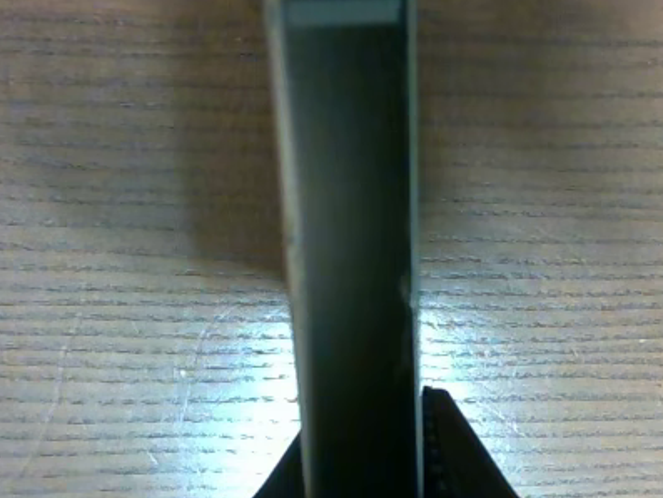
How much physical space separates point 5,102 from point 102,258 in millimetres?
34

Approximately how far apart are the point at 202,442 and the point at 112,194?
60 mm

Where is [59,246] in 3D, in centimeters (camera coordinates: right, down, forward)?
(-5.5, -0.1, 11.8)

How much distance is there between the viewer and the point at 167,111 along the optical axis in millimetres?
109

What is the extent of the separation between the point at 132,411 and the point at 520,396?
0.293 feet

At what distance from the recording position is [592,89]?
105 mm

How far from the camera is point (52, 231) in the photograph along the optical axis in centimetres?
11.7

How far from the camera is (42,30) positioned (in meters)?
0.105

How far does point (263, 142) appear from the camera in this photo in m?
0.110

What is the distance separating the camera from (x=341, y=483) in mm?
62

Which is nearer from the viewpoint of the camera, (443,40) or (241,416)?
(443,40)

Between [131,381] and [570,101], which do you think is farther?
[131,381]

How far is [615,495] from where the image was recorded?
0.134 meters

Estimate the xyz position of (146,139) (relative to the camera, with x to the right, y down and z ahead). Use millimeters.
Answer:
(-36, -22, 111)

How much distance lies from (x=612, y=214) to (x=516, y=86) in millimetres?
36

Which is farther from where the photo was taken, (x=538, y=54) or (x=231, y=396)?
(x=231, y=396)

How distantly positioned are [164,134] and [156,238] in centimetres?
2.1

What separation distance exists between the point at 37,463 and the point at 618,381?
5.40 inches

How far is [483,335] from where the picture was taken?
122 millimetres

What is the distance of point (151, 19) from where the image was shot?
0.341 ft

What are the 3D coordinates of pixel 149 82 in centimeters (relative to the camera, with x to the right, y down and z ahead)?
(-3.5, -3.2, 10.7)
